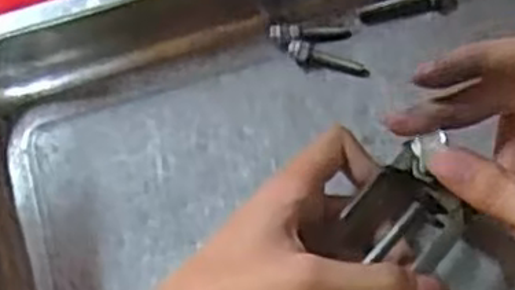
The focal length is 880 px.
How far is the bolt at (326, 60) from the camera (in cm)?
46.1
